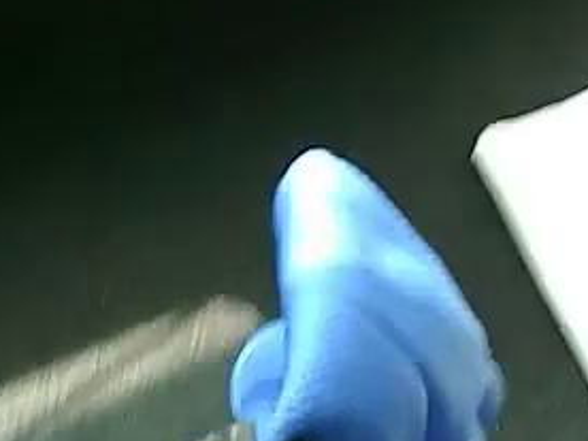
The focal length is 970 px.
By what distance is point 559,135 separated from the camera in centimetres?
42.8

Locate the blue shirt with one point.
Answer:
[371, 352]

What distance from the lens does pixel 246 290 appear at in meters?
0.388

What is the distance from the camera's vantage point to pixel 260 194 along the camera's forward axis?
413mm

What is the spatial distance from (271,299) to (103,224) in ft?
0.255

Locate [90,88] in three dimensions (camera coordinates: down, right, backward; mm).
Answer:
(-58, -90, -441)

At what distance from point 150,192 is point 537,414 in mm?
182

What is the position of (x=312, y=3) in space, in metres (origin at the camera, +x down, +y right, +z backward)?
(-0.102, 0.009, -0.469)

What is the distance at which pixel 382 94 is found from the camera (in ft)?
1.448

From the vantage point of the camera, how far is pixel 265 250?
39.8 cm

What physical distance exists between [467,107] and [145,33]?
0.150m

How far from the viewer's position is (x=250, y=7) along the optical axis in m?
0.467

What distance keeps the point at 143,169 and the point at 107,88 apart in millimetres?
46

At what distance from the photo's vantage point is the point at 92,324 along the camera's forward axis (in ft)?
1.244

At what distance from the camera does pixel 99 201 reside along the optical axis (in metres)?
0.410
